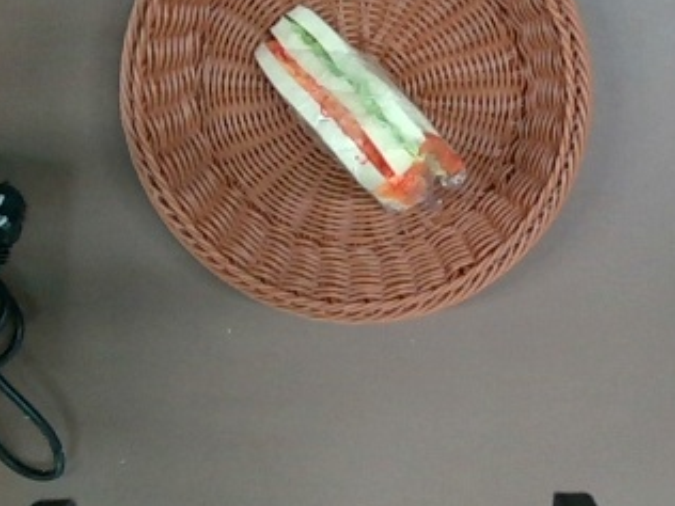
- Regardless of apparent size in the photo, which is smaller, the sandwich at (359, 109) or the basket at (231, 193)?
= sandwich
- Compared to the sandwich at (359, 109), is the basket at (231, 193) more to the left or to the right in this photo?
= left
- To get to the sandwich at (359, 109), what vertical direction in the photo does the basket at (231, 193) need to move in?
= up
